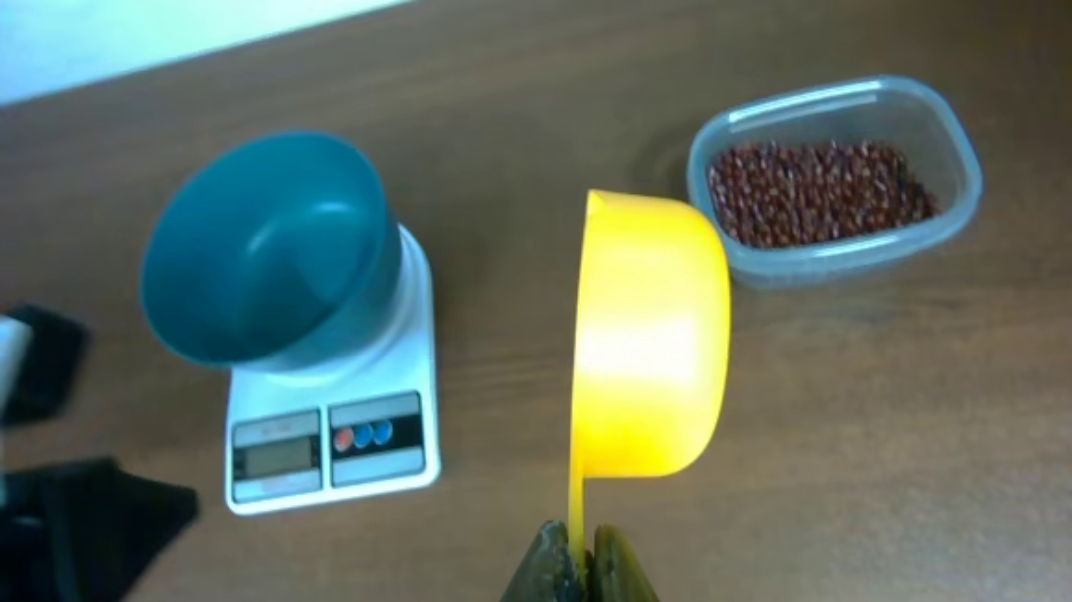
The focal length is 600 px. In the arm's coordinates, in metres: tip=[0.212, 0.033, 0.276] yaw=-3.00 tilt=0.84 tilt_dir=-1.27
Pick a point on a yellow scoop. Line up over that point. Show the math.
Yellow scoop: at (652, 306)
Going straight down, the gripper lands at: (674, 576)
Gap right in the picture ≈ 0.013 m (as if seen from straight overhead; perspective puts the point's pixel left of the landing spot)
Gap up in the picture ≈ 0.039 m
Picture right, in the arm's axes = (cos(yaw), sin(yaw)) = (cos(-3.00), sin(-3.00)) = (-0.990, -0.141)
Picture up, in the arm's axes = (-sin(yaw), cos(yaw)) = (0.141, -0.990)
Move = gap right · picture right + gap up · picture up = 0.013 · (-0.990, -0.141) + 0.039 · (0.141, -0.990) = (-0.007, -0.040) m
Goal = tip + move = (0.212, 0.033) + (-0.007, -0.040) = (0.205, -0.007) m
Distance to move = √((-0.007)² + (-0.040)²) = 0.041 m
Lined up before the move (within 0.02 m)? 0.041 ≥ 0.02, so no
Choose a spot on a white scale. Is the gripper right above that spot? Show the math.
White scale: at (330, 423)
Going straight down, the gripper lands at: (674, 576)
Gap right in the picture ≈ -0.229 m
Gap up in the picture ≈ 0.096 m
Picture right, in the arm's axes = (cos(yaw), sin(yaw)) = (cos(-3.00), sin(-3.00)) = (-0.990, -0.141)
Picture up, in the arm's axes = (-sin(yaw), cos(yaw)) = (0.141, -0.990)
Move = gap right · picture right + gap up · picture up = -0.229 · (-0.990, -0.141) + 0.096 · (0.141, -0.990) = (0.240, -0.063) m
Goal = tip + move = (0.212, 0.033) + (0.240, -0.063) = (0.452, -0.030) m
Distance to move = √(0.240² + (-0.063)²) = 0.248 m
Lined up (within 0.02 m)? 0.248 ≥ 0.02, so no
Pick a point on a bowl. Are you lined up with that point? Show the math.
Bowl: at (891, 110)
Going straight down, the gripper lands at: (674, 576)
Gap right in the picture ≈ 0.154 m
Gap up in the picture ≈ 0.276 m
Picture right, in the arm's axes = (cos(yaw), sin(yaw)) = (cos(-3.00), sin(-3.00)) = (-0.990, -0.141)
Picture up, in the arm's axes = (-sin(yaw), cos(yaw)) = (0.141, -0.990)
Move = gap right · picture right + gap up · picture up = 0.154 · (-0.990, -0.141) + 0.276 · (0.141, -0.990) = (-0.114, -0.295) m
Goal = tip + move = (0.212, 0.033) + (-0.114, -0.295) = (0.098, -0.262) m
Distance to move = √((-0.114)² + (-0.295)²) = 0.316 m
Lined up (within 0.02 m)? 0.316 ≥ 0.02, so no
